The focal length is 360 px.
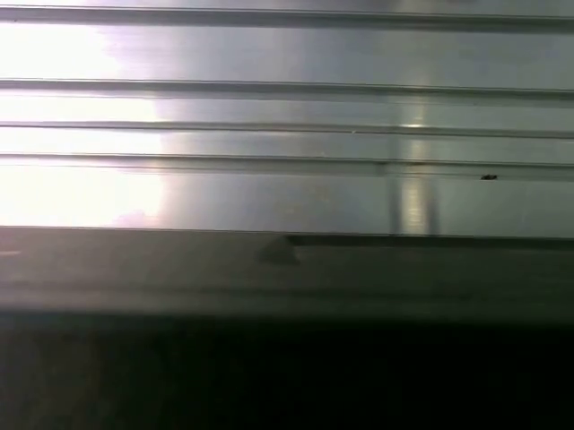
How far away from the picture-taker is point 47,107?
19.6 centimetres

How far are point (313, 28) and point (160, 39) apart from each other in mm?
82

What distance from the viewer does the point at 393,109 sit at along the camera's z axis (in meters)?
0.197

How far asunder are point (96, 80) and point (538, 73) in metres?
0.240

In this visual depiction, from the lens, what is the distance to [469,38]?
18.9cm

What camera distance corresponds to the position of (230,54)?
190 mm

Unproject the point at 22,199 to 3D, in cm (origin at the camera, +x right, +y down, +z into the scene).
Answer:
(-15.3, -1.1, 20.6)

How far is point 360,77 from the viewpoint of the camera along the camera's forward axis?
19.1 centimetres

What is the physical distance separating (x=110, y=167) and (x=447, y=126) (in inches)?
7.57

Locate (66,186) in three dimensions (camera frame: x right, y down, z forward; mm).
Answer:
(-127, -19, 205)

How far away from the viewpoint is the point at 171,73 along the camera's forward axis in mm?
191

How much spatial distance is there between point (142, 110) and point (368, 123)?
12.6 centimetres

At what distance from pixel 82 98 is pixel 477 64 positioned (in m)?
0.216

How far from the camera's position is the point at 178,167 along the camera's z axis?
204 millimetres

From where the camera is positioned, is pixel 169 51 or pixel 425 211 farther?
pixel 425 211

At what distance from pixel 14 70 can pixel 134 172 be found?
0.268 ft

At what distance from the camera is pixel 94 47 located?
0.190 m

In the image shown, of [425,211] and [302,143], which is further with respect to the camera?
[425,211]

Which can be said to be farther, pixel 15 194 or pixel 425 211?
pixel 425 211

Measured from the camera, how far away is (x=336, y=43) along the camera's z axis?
189 millimetres

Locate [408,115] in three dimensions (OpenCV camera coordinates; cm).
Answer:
(6.9, -5.8, 19.7)
